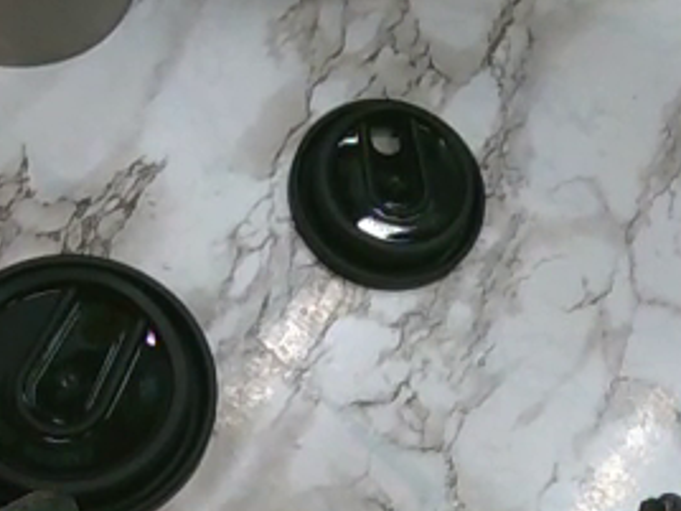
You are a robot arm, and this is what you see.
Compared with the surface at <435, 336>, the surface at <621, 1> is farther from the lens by 0.085 m.
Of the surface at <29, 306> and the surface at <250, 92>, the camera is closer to the surface at <29, 306>.
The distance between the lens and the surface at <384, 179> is 0.444 m.
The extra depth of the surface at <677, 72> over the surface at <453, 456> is 0.095 m.
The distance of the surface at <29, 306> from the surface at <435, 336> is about 0.191 m.
